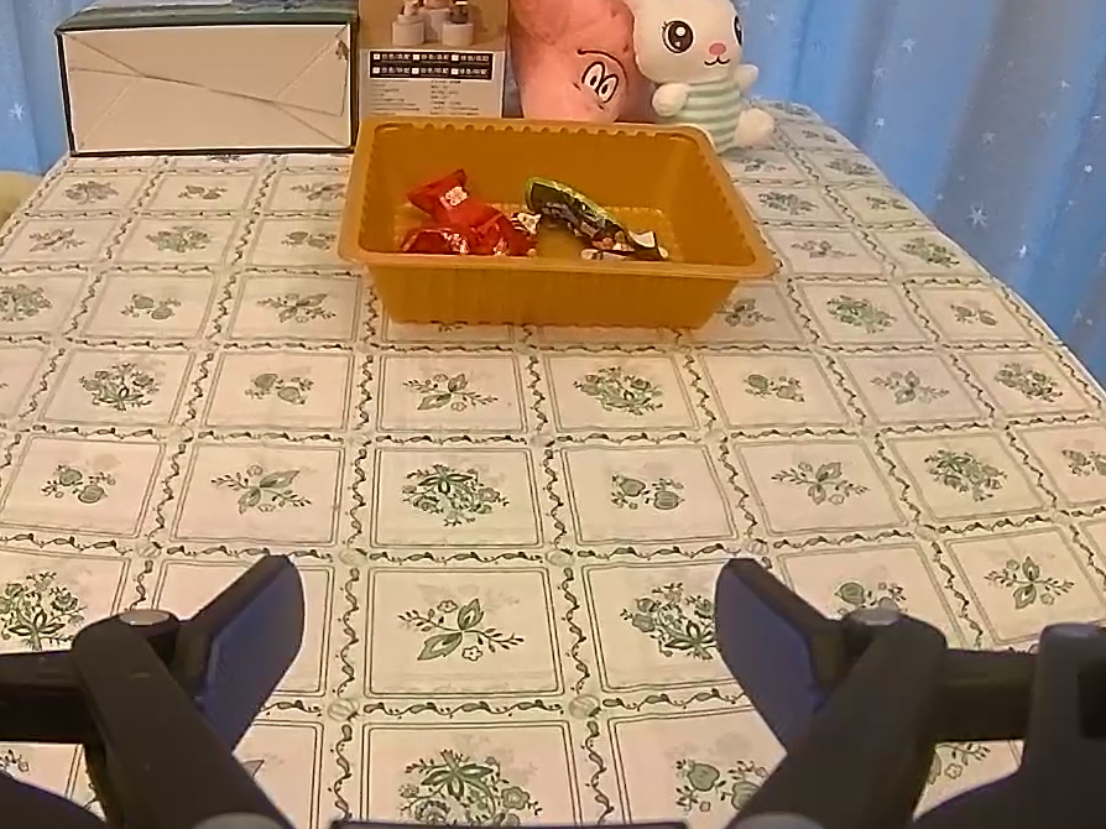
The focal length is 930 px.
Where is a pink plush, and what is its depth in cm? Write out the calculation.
Pixel: (570, 32)
Edge pixels: (510, 39), (632, 27)
Size in pixels = √((632 − 510)² + (39 − 27)²) = 123 px
Actual size ≈ 11.4 cm
Depth = focal length × actual size ÷ size in pixels = 930 × 11.4 ÷ 123 = 86.2 cm
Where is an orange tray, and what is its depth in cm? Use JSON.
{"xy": [660, 178], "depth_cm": 73.2}
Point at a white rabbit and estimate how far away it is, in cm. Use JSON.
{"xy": [688, 32], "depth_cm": 79.0}
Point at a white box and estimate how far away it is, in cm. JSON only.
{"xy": [193, 66], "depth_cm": 76.0}
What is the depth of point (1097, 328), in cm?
121.6
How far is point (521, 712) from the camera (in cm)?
36.9
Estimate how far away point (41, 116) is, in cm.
124.4
